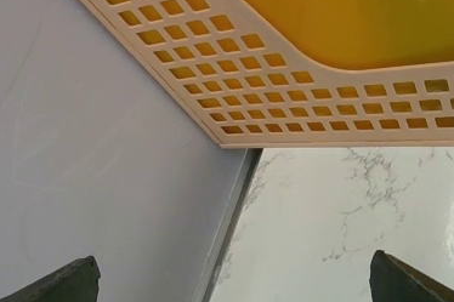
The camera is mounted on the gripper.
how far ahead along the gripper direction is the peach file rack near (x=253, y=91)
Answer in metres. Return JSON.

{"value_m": 0.235}

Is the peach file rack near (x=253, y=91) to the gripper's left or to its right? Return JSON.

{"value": "right"}

